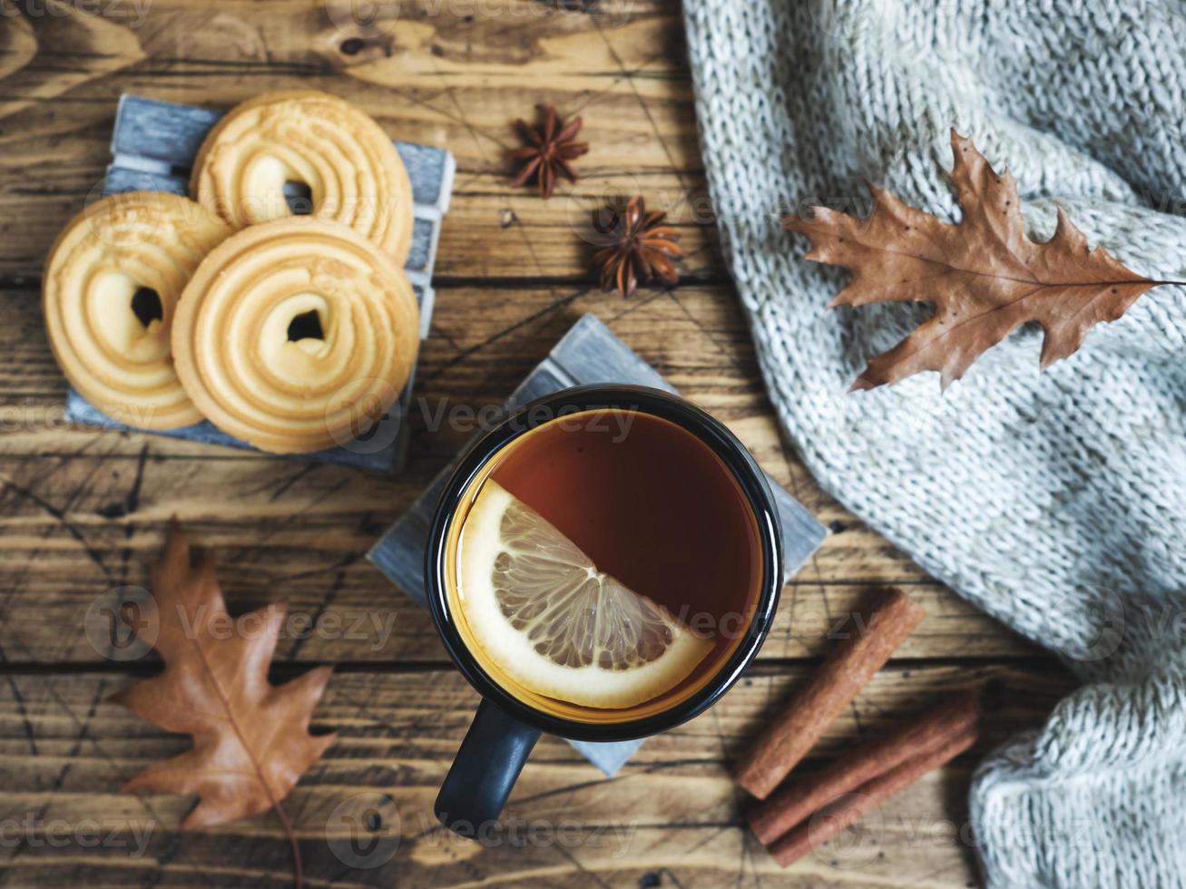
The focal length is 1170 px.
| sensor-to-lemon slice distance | 11.2 in |
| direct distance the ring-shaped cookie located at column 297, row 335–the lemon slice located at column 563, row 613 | 4.8 in |
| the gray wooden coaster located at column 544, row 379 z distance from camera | 12.6 in |
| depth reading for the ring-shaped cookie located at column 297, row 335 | 13.4 in |
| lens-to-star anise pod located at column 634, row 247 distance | 13.3 in |
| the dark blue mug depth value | 10.7 in |
